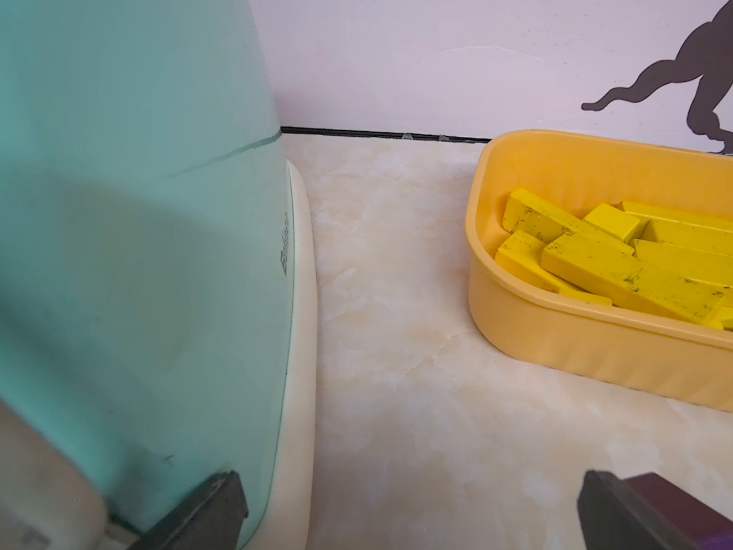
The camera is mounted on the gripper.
1. The purple block at column 715, row 533 relative to the end effector axis, up/down, as seen from the wrist camera?
5.3 cm down
2. Left or right: where is the purple block at column 715, row 533 relative to the jaws?
right
3. gripper pushed 1 cm where it points... still short of the purple block at column 715, row 533?
yep
4. Estimate depth: the yellow bar at column 641, row 287.
approximately 22.0 cm
